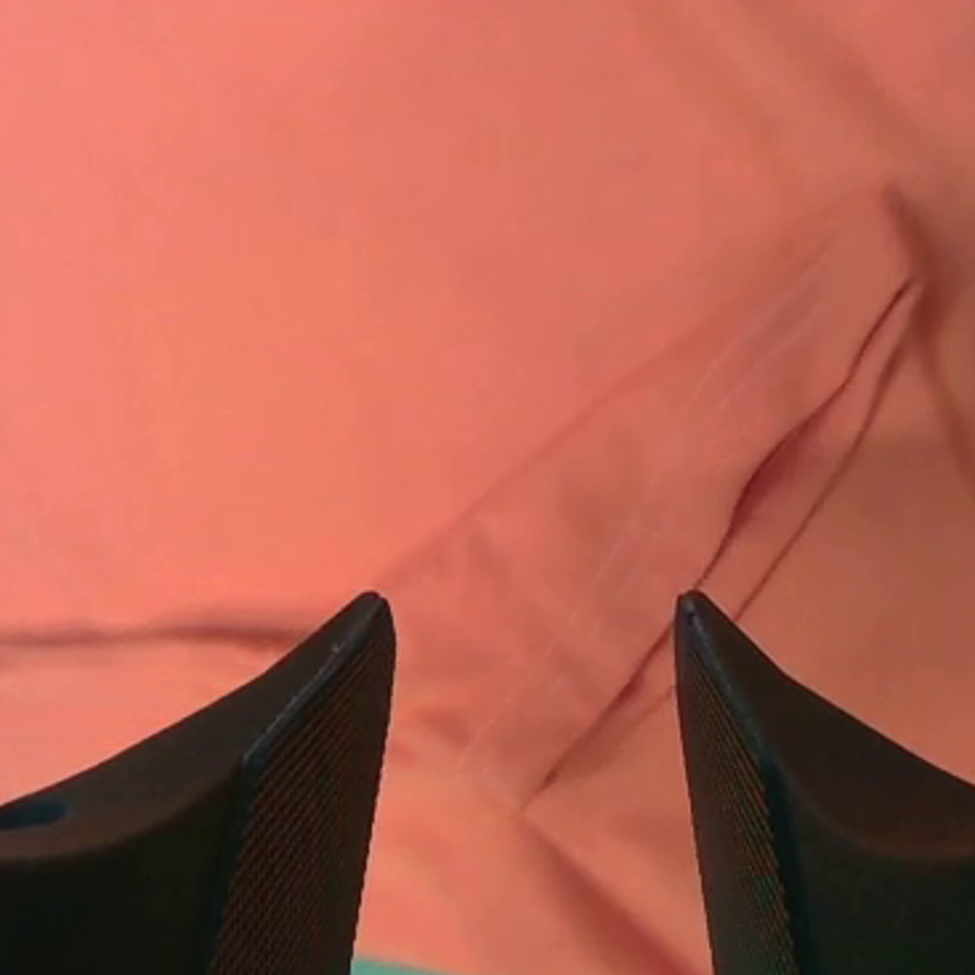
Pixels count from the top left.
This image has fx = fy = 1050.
[INFO] forward reach from the fingertips to the wrinkled orange cloth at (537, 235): 10.2 centimeters
